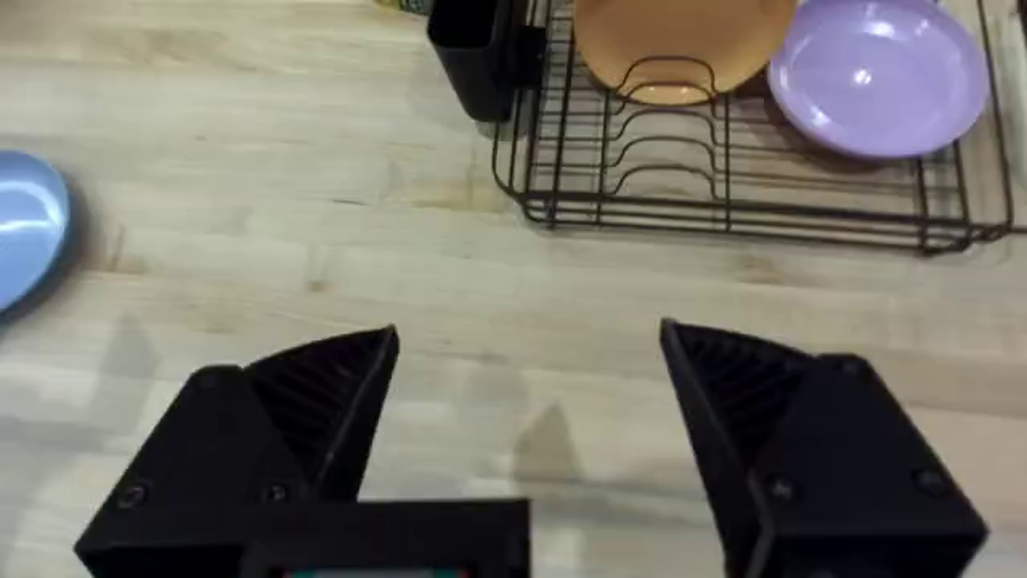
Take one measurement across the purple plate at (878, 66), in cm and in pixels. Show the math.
True size ~ 17.7 cm
Edge pixels: (769, 78), (987, 78)
Size in the image = 987 - 769 = 218 px
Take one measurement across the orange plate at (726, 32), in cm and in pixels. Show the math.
True size ~ 16.5 cm
Edge pixels: (580, 52), (774, 52)
Size in the image = 774 - 580 = 194 px
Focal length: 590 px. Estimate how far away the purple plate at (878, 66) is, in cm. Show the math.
Distance = focal length * true size / size in the image = 590 * 17.7 / 218 = 47.9 cm
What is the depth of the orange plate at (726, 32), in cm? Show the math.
Distance = focal length * true size / size in the image = 590 * 16.5 / 194 = 50.2 cm
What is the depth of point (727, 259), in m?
0.51
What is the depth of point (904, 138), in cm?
48.8
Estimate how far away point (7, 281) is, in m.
0.55
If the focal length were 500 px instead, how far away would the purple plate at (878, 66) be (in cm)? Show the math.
Distance = focal length * true size / size in the image = 500 * 17.7 / 218 = 40.6 cm
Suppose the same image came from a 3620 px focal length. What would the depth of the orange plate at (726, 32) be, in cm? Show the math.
Distance = focal length * true size / size in the image = 3620 * 16.5 / 194 = 307.9 cm
